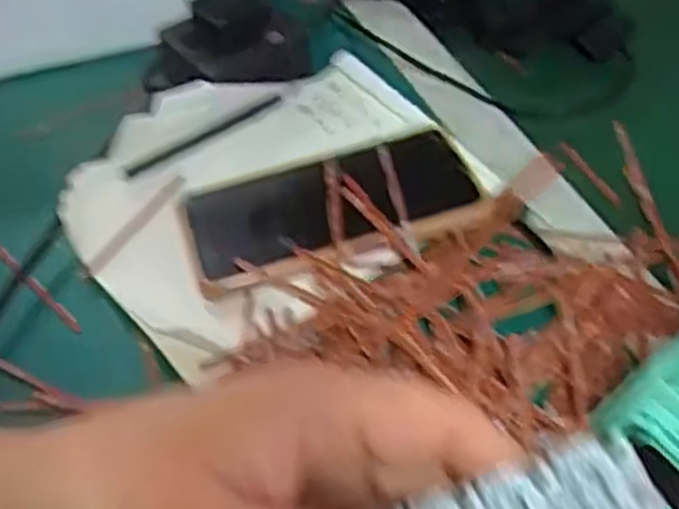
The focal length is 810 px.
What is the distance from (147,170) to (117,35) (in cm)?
13.5

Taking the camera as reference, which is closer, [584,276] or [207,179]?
[584,276]

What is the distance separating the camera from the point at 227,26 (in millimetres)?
510

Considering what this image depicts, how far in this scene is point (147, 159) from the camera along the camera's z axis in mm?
483

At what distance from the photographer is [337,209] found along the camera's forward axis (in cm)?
45.0

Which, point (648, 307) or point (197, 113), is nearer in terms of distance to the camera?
point (648, 307)

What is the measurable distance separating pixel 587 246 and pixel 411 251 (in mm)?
98

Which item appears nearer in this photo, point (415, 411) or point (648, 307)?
point (415, 411)

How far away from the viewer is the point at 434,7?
60.4 centimetres

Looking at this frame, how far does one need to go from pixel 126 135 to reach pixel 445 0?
263mm

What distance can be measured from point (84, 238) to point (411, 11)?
31.0 centimetres

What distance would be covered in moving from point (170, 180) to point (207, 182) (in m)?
0.022

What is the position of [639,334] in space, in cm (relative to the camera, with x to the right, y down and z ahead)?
(14.4, 3.9, 39.3)

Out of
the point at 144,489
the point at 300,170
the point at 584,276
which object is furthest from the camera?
the point at 300,170

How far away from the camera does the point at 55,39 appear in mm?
546

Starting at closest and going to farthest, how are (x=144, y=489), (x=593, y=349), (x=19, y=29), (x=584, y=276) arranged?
(x=144, y=489) < (x=593, y=349) < (x=584, y=276) < (x=19, y=29)

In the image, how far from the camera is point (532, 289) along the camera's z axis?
41.3 cm

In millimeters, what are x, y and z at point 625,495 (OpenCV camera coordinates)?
(63, 53, 176)

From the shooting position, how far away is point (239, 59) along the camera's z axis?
510 millimetres

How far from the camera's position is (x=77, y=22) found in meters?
0.538

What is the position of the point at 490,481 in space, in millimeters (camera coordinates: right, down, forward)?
(35, 53, 188)

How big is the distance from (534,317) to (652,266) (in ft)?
0.244

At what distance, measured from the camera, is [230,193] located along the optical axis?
0.471 m
